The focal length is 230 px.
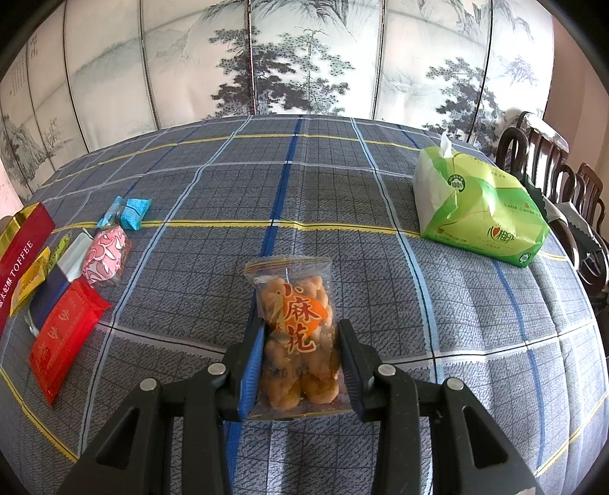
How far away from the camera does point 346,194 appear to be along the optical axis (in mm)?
215

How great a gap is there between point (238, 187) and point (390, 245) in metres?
0.16

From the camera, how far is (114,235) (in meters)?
0.15

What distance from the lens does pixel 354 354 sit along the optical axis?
8.8 centimetres

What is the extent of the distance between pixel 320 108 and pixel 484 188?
864 millimetres

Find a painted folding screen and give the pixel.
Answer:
(305, 57)

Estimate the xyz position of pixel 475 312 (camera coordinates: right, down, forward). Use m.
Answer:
(0.124, 0.035, 0.129)

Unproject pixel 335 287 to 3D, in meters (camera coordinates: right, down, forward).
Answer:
(0.022, 0.015, 0.146)

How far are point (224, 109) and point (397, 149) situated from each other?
0.79 metres

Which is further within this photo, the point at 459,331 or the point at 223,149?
the point at 223,149

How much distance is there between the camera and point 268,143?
0.993 ft

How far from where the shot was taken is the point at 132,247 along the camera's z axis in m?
0.17

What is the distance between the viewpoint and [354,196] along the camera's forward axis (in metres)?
0.21

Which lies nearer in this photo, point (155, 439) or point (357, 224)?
point (155, 439)

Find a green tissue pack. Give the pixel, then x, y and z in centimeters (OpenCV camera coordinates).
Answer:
[480,213], at (14.0, -3.9, 13.9)

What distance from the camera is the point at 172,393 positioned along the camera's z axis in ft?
0.21

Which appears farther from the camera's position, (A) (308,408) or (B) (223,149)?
(B) (223,149)

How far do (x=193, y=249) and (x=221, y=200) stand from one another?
0.07 metres

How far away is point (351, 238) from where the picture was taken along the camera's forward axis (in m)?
0.17
